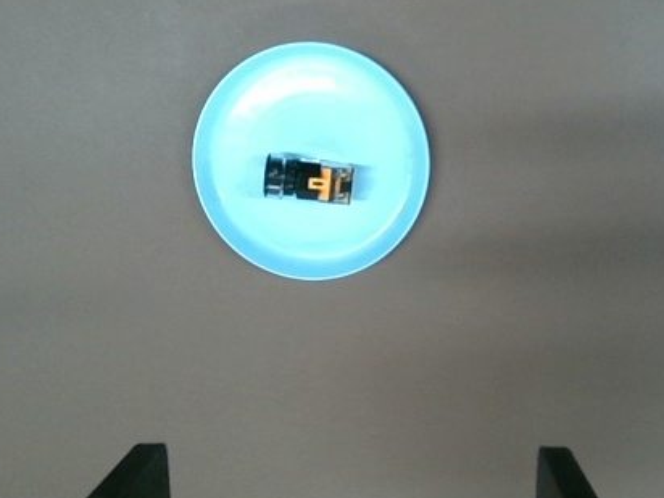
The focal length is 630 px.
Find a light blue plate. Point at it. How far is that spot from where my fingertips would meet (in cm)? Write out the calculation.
Where the fingertips would meet: at (352, 481), depth ≈ 16.4 cm
Light blue plate: at (313, 100), depth ≈ 48.8 cm
Ahead = object depth − fingertip depth = 48.8 − 16.4 = 32.4 cm
Right of the fingertips ≈ -5.1 cm
Down from the fingertips ≈ -17.5 cm
Total distance = √(ahead² + right² + down²) = √(32.4² + (-5.1)² + (-17.5)²) = 37.2 cm
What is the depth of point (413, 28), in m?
0.48
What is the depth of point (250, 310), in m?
0.54
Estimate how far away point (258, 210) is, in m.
0.51
